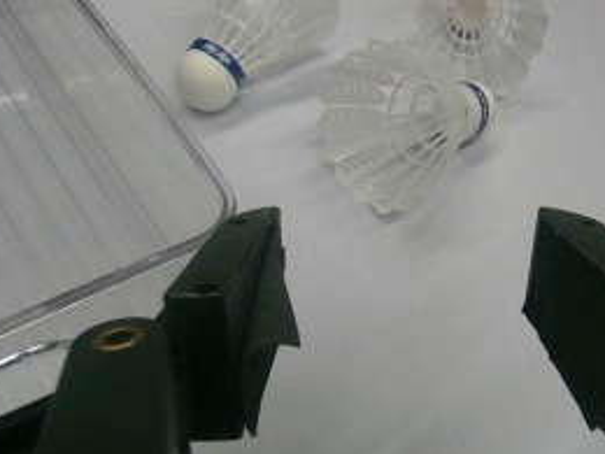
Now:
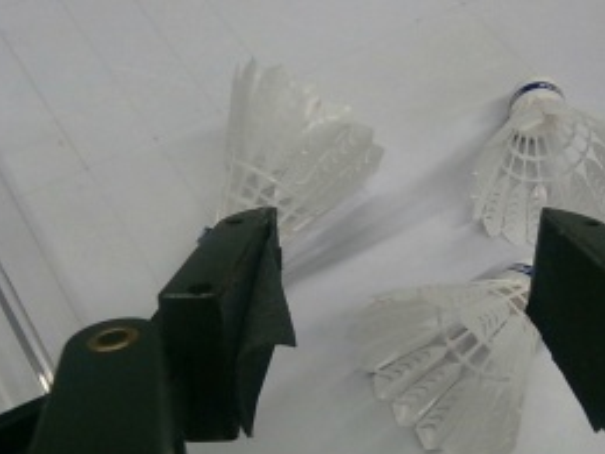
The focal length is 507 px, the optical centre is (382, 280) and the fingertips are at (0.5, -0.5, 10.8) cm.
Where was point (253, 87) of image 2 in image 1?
out of view
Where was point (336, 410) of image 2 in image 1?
[300, 189]
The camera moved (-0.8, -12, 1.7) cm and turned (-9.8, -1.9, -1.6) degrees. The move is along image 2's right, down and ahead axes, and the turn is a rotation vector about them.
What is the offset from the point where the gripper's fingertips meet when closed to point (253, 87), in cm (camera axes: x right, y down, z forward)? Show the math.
Same point in image 1: out of view, so can't triangulate
Depth ≈ 17.2 cm
Right of the camera = (x − centre x) × depth / focal length = (253 − 382) × 17.2 / 507 = -4.4 cm
Down from the camera = (y − centre y) × depth / focal length = (87 − 280) × 17.2 / 507 = -6.5 cm
From the fingertips = (right, down, depth) − fingertips = (-4.4, -6.5, 17.2) − (0.5, -0.5, 10.8) = (-4.9, -6.0, 6.4) cm
Between the fingers? no
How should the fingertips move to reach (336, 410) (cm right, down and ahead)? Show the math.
Same point in image 1: (300, 189)
Lens distortion: small
Without the rotation = (300, 189) rotated by (9.8, 1.9, 1.6) degrees = (318, 94)
Parallax in y = 94 − 410 = -316 px
Pixels from centre = 94 − 280 = -186 px
Depth = (focal length × move down − pixels from centre × move ahead) / parallax = (507 × (-12) − (-186) × 1.7) / (-316) = (-6084 − (-316.2)) / (-316) = -5767.8 / (-316) = 18.3 cm
Right of the camera = (x − centre x) × depth / focal length = (336 − 382) × 18.3 / 507 = -1.7 cm
Down from the camera = (y − centre y) × depth / focal length = (410 − 280) × 18.3 / 507 = 4.7 cm
From the fingertips = (right, down, depth) − fingertips = (-1.7, 4.7, 18.3) − (0.5, -0.5, 10.8) = (-2.2, 5.2, 7.5) cm
Between the fingers? no
